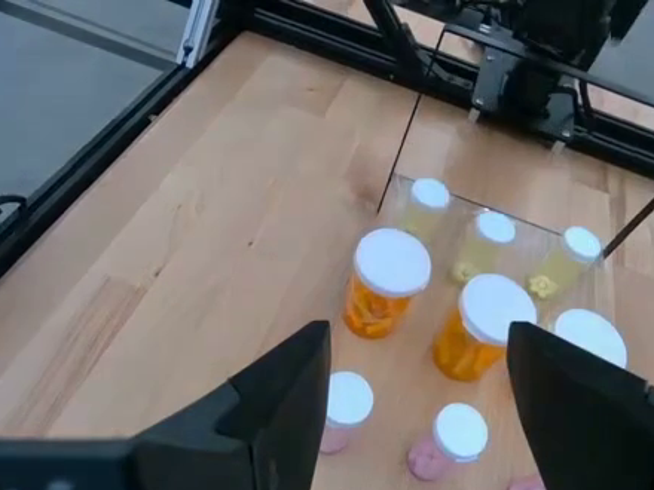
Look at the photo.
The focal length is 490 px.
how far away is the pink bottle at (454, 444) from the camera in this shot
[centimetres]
22.9
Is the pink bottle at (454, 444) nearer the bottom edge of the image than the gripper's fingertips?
yes
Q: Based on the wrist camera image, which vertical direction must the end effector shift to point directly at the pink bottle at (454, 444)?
down
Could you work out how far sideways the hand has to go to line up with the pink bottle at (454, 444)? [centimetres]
2.9 to the right
